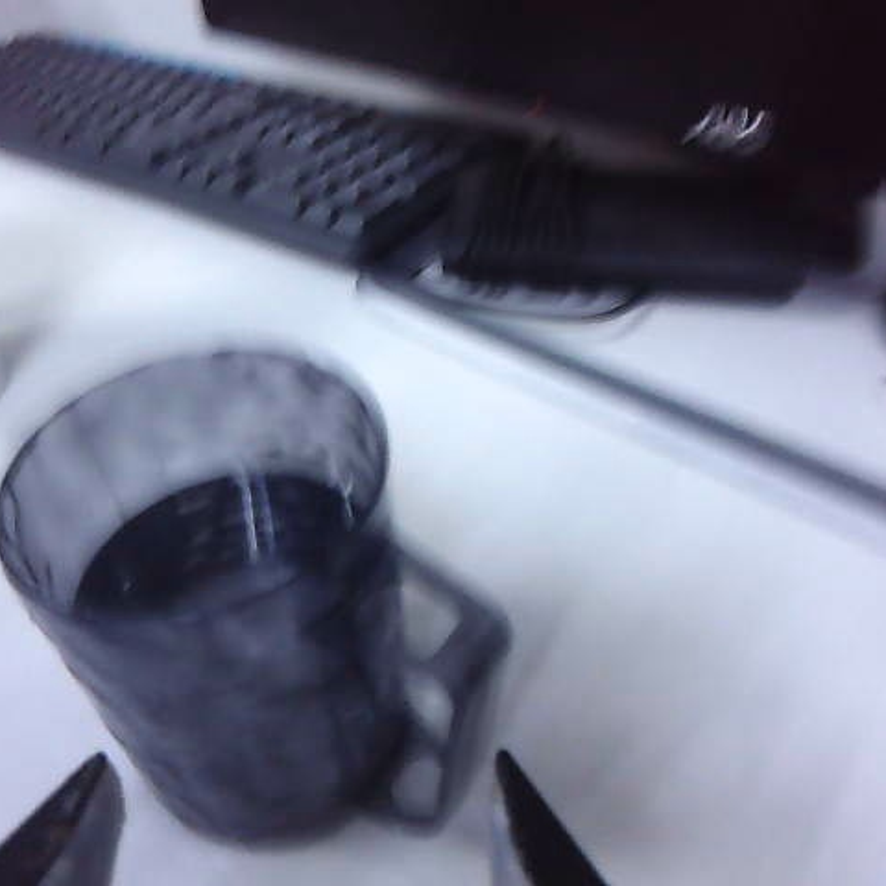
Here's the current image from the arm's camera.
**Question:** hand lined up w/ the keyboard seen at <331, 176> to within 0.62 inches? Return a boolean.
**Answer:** false

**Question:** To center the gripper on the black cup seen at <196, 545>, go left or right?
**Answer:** left

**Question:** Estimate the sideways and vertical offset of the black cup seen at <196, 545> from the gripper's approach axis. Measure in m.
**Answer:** left 0.039 metres, down 0.047 metres

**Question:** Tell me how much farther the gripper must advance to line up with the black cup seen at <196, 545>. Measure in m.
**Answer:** around 0.098 metres

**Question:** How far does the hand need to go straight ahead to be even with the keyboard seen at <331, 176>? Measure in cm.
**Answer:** around 35.4 centimetres

